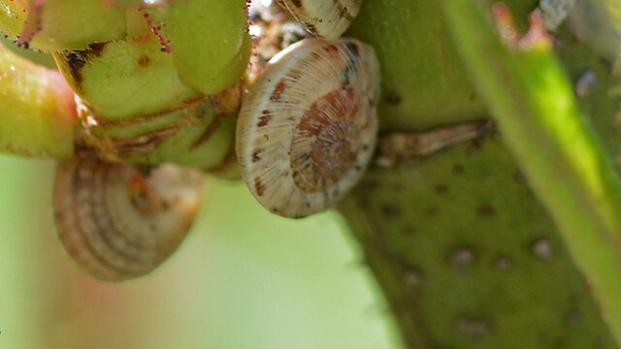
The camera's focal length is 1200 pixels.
Prompt: To grasp the striped snail shell at pixel (310, 125), what opening width is needed, in inches? Answer in JSON.
Response: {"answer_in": 0.4}

